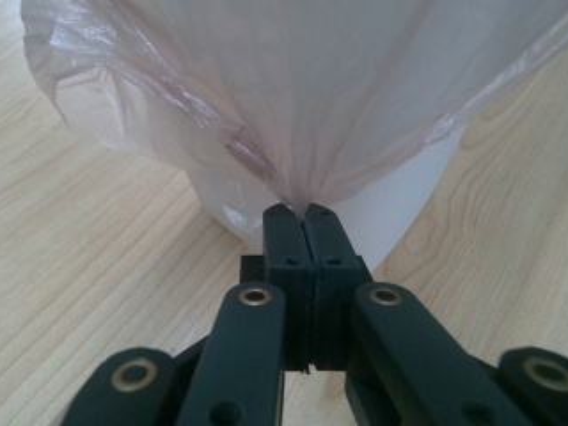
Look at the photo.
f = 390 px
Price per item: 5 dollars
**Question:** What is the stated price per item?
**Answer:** 5 dollars

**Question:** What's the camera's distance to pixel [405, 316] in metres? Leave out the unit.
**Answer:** 0.067

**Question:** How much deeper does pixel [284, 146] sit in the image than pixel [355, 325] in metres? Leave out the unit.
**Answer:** 0.045

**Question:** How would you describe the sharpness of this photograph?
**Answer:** Somewhat soft, with limited fine detail.

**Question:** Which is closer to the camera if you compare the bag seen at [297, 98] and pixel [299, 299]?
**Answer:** pixel [299, 299]

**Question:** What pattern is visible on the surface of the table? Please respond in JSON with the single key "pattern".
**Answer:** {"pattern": "wood grain"}

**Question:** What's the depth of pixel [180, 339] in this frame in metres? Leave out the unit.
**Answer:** 0.170

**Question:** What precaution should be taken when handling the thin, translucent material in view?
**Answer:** Grip it gently to avoid tearing.

